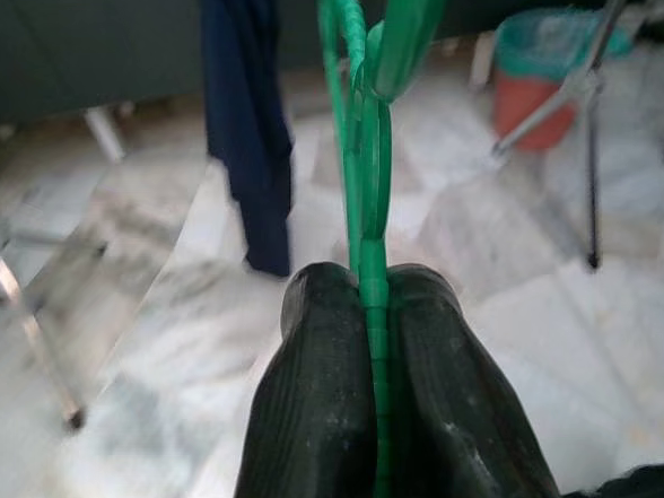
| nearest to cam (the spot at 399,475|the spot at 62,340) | spot at 399,475 |
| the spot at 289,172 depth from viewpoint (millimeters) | 803 |
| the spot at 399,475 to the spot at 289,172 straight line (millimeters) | 760 |
